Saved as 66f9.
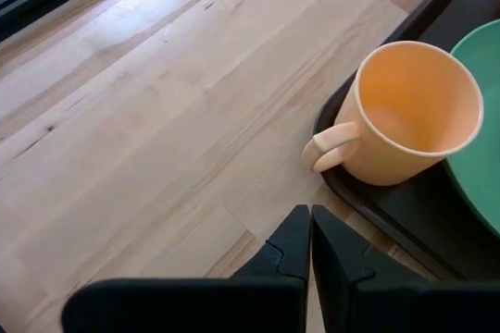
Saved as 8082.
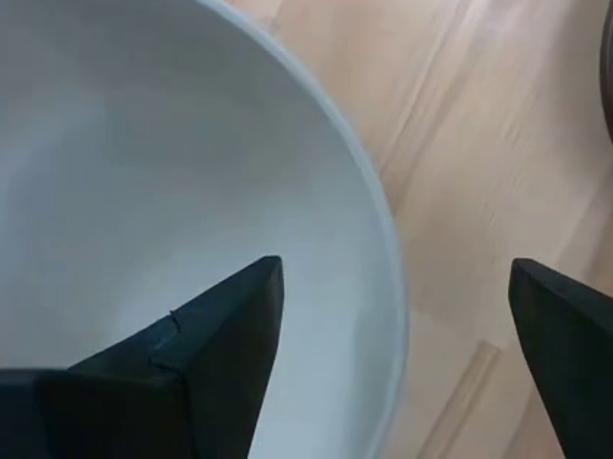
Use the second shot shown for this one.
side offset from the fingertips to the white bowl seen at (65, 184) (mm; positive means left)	115
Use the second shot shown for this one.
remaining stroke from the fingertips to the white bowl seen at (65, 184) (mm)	61
